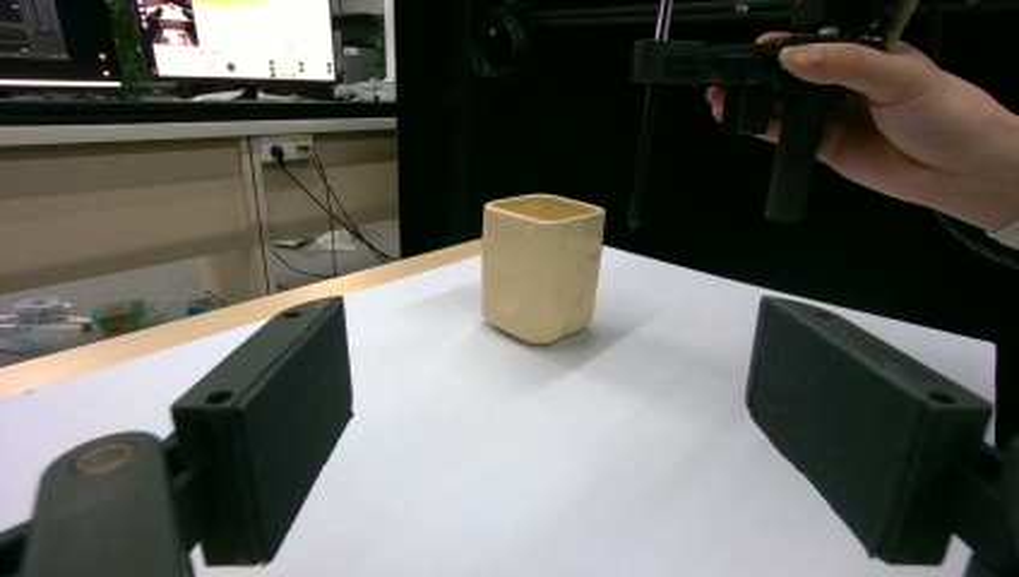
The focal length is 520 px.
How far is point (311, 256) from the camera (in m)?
1.901
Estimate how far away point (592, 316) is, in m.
0.463
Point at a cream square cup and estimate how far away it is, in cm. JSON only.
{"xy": [541, 268], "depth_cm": 40.7}
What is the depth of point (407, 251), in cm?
160.1
